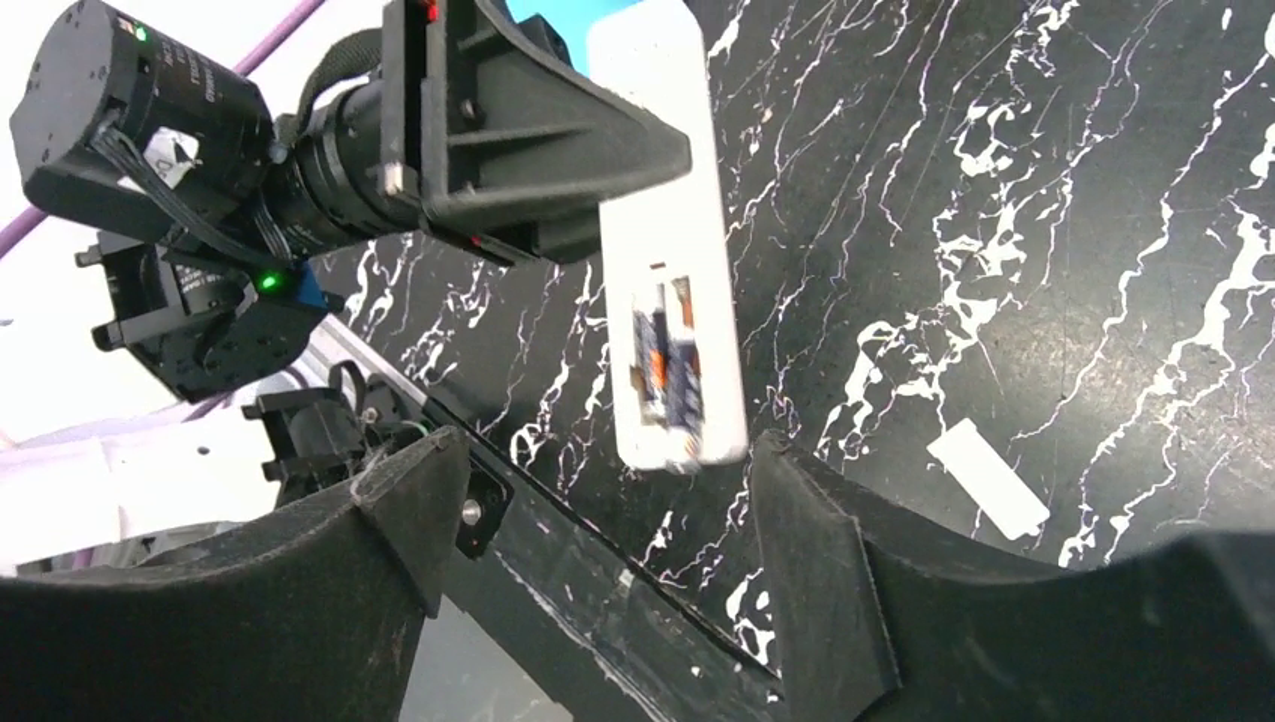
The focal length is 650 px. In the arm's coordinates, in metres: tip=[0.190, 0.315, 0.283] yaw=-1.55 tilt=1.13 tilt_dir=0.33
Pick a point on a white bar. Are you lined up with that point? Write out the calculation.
White bar: pixel (963, 450)
Where the gripper would land, going straight down: (696, 450)
Offset right in the image ≈ 0.044 m
Offset up in the image ≈ 0.004 m
Image right, in the arm's axes = (cos(yaw), sin(yaw)) = (cos(-1.55), sin(-1.55)) = (0.021, -1.000)
Image up, in the arm's axes = (-sin(yaw), cos(yaw)) = (1.000, 0.021)
Move = offset right · image right + offset up · image up = 0.044 · (0.021, -1.000) + 0.004 · (1.000, 0.021) = (0.005, -0.044) m
Goal = tip + move = (0.190, 0.315) + (0.005, -0.044) = (0.195, 0.271) m
Length of the move = √(0.005² + (-0.044)²) = 0.044 m
Lined up (within 0.02 m)? 0.044 ≥ 0.02, so no
